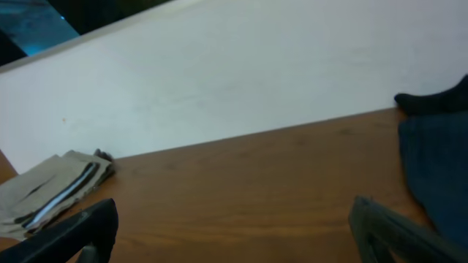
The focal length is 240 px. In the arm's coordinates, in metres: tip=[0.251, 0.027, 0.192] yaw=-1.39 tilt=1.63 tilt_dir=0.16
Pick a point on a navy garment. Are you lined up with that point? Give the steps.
Navy garment: pixel (433, 134)
Spot straight below the gripper: below the picture
Error right in the picture ≈ 0.274 m
Error up in the picture ≈ 0.262 m
Picture right, in the arm's axes = (cos(yaw), sin(yaw)) = (cos(-1.39), sin(-1.39)) = (0.180, -0.984)
Picture up, in the arm's axes = (-sin(yaw), cos(yaw)) = (0.984, 0.180)
Move = error right * picture right + error up * picture up = 0.274 * (0.180, -0.984) + 0.262 * (0.984, 0.180) = (0.307, -0.222) m
Target = tip + move = (0.251, 0.027) + (0.307, -0.222) = (0.558, -0.195) m
Distance to move = sqrt(0.307^2 + (-0.222)^2) = 0.379 m
Lined up (within 0.02 m)? 0.379 >= 0.02, so no
